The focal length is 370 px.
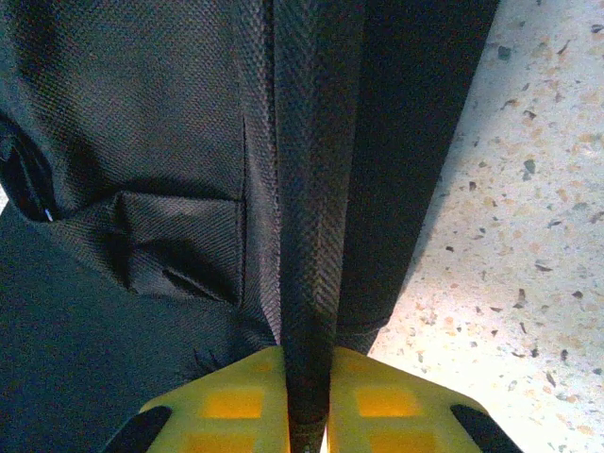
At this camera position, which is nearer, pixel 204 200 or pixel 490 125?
pixel 490 125

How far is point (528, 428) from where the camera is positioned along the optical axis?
99 mm

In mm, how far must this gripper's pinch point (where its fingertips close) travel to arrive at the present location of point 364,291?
35

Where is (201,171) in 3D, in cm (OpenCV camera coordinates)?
(-3.5, -2.0, 12.8)

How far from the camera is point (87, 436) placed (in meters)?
0.207

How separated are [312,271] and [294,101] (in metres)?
0.031

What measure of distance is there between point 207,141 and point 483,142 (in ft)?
0.279

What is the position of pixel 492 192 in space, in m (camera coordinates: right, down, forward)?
(0.053, -0.011, 0.102)

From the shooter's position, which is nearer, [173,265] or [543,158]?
[543,158]

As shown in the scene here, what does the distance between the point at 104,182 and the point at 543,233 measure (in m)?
0.144

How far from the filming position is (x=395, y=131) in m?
0.103

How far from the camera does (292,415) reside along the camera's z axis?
3.19 inches

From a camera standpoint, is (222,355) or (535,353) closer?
(535,353)

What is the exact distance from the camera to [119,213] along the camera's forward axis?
5.48 inches

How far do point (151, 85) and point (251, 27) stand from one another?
6.0cm

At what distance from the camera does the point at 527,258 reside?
9.8cm

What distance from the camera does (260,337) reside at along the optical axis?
13.8 cm

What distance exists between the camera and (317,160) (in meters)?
0.064

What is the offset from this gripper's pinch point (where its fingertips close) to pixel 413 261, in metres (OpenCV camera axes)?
(0.034, -0.025, 0.025)

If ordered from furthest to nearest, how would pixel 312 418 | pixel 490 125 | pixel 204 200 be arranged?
pixel 204 200, pixel 490 125, pixel 312 418

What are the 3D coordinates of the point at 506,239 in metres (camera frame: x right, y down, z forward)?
(0.056, 0.002, 0.101)

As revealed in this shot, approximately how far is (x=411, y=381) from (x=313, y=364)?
0.77 inches

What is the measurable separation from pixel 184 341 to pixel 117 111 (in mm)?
97

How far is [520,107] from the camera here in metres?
0.097

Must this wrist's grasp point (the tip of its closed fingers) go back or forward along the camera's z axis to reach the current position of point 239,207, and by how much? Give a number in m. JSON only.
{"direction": "forward", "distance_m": 0.032}

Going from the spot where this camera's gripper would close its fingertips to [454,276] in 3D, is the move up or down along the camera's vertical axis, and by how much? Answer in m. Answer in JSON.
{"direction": "up", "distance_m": 0.021}

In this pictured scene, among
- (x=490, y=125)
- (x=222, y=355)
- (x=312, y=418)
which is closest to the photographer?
(x=312, y=418)
